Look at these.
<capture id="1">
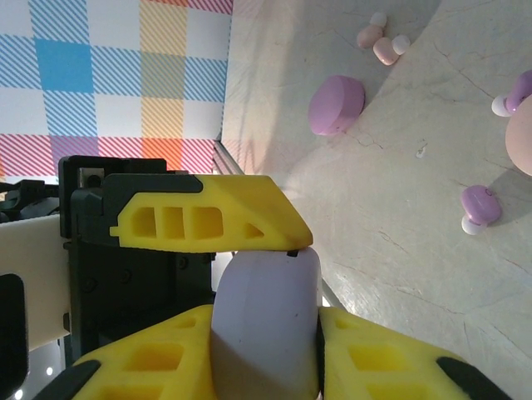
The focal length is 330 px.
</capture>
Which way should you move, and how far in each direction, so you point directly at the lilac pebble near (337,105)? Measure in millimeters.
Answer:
right: 59 mm; up: 25 mm
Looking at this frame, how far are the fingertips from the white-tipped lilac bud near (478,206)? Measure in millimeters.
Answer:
143 mm
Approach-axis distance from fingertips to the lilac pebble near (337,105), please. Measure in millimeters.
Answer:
208 mm
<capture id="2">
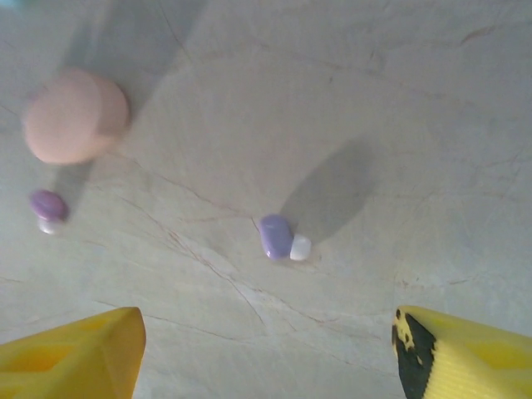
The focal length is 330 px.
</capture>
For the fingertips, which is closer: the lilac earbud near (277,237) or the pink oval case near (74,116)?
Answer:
the lilac earbud
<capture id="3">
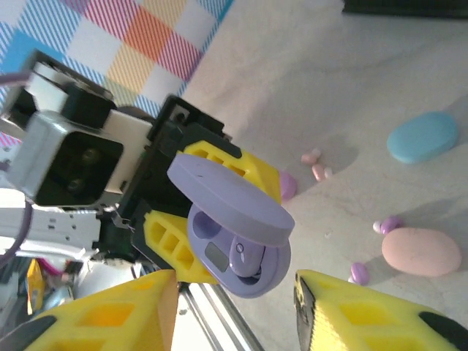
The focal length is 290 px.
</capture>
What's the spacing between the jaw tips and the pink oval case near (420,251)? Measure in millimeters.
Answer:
231 mm
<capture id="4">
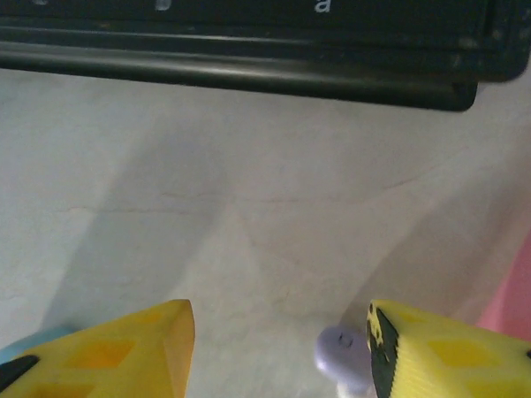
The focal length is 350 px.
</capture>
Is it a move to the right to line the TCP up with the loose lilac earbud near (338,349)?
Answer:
yes
